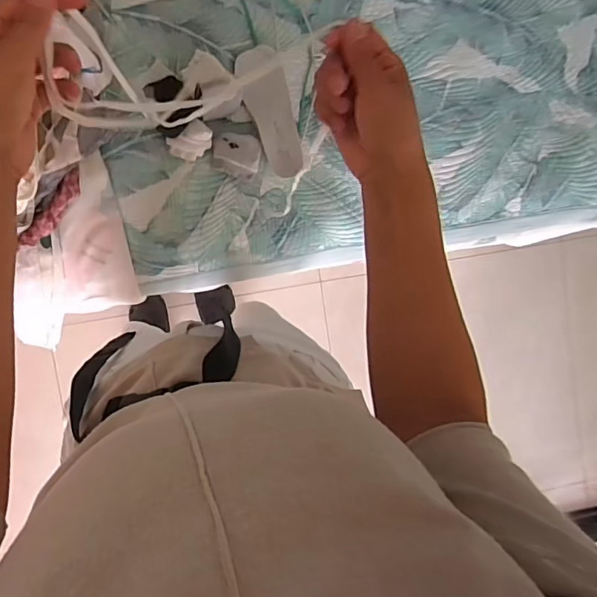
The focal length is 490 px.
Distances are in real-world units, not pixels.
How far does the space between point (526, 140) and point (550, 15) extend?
26.7cm

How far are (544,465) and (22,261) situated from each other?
5.372 ft

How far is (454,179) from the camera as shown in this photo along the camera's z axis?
106.5cm

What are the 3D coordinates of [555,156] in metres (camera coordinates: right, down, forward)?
(0.520, -0.298, 1.114)

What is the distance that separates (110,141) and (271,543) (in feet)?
2.662

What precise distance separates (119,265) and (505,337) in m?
1.189

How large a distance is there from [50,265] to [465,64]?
91.2 centimetres

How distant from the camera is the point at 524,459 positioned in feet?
5.500

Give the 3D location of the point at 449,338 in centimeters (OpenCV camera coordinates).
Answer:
(11.3, 3.0, 40.7)

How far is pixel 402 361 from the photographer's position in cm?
41.3

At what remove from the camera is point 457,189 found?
1071mm

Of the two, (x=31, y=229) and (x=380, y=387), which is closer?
(x=380, y=387)

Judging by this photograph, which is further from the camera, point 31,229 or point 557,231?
point 557,231

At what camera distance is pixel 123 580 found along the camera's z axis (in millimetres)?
194

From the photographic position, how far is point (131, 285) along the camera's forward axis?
36.09 inches

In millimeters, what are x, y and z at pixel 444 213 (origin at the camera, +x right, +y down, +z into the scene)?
(293, -181, 1084)

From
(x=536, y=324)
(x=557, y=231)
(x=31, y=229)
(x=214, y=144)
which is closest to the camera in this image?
(x=31, y=229)

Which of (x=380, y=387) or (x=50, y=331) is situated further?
(x=50, y=331)

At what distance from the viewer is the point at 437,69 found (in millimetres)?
1039

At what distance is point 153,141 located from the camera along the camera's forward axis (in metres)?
0.871

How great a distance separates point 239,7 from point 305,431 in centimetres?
91.1

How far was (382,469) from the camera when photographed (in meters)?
0.252

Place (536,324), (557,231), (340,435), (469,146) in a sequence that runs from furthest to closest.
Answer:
(536,324) → (557,231) → (469,146) → (340,435)
